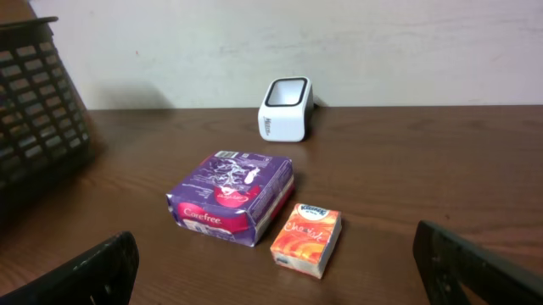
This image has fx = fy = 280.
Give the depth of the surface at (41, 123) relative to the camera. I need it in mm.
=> 495 mm
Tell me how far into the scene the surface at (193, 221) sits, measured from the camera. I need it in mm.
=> 334 mm
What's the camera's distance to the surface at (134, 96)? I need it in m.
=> 0.851 m
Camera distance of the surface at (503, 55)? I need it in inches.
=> 18.0 in
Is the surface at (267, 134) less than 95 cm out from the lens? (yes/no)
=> yes
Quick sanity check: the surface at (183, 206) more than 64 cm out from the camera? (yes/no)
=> no
